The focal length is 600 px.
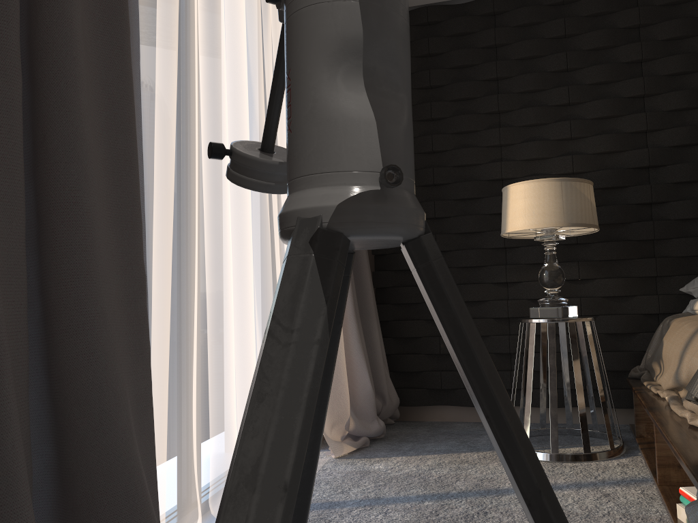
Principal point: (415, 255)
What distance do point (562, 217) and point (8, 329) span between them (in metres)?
2.25

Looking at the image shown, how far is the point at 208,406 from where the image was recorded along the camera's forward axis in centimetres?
166

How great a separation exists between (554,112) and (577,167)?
351 millimetres

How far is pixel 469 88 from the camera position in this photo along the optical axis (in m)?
3.53

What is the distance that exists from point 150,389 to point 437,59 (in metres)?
3.04

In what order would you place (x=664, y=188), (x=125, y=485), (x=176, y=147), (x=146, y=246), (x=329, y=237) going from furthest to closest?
(x=664, y=188)
(x=176, y=147)
(x=146, y=246)
(x=125, y=485)
(x=329, y=237)

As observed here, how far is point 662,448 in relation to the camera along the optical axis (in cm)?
212

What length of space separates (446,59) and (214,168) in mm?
2244

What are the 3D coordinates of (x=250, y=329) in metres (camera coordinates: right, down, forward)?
(-0.51, 0.23, 1.87)

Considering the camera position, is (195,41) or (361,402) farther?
(361,402)

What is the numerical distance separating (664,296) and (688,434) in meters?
1.46

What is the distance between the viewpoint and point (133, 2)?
4.09ft

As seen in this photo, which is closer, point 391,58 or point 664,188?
point 391,58

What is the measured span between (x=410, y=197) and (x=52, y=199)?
704 mm

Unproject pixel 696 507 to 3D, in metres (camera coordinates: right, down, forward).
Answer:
(0.56, 0.50, 1.19)

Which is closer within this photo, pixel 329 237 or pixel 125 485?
pixel 329 237

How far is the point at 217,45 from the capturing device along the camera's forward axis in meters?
1.73

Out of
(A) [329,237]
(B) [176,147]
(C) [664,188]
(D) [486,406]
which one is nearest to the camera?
(A) [329,237]

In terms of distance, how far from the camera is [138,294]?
3.30 ft

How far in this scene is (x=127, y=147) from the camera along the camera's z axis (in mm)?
1031

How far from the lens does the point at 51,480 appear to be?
88 centimetres

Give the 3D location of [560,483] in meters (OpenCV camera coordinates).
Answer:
(0.55, 0.86, 2.25)

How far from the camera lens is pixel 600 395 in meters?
2.64
